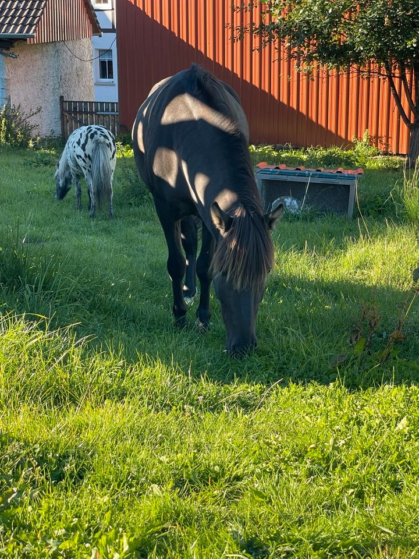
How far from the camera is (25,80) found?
712 inches

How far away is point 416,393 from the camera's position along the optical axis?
3.55m

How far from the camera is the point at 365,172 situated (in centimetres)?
1164

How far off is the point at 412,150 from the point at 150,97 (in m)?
6.65

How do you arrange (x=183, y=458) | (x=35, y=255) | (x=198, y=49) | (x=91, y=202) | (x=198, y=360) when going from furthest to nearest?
(x=198, y=49) > (x=91, y=202) > (x=35, y=255) > (x=198, y=360) > (x=183, y=458)

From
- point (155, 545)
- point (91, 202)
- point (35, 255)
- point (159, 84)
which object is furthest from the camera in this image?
point (91, 202)

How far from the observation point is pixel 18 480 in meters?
2.67

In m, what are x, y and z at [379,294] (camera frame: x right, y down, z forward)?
(1.51, 0.13, 5.27)

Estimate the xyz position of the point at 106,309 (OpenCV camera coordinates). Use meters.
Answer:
(-0.83, 0.24, 4.79)

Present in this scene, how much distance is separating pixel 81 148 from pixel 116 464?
731 centimetres

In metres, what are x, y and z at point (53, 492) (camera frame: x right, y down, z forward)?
(-0.69, 0.94, 2.59)

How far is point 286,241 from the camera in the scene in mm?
6957

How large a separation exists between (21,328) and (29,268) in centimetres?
106

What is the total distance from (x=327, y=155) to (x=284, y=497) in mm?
11575

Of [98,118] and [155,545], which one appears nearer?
[155,545]

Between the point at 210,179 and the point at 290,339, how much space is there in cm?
125

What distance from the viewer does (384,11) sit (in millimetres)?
9125

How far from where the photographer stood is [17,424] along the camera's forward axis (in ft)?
9.73

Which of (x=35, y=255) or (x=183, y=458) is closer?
(x=183, y=458)

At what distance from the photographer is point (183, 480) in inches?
109

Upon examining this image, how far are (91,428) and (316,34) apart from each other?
29.4 feet

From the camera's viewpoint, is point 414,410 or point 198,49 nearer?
point 414,410

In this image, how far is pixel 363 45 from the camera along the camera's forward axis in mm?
9602
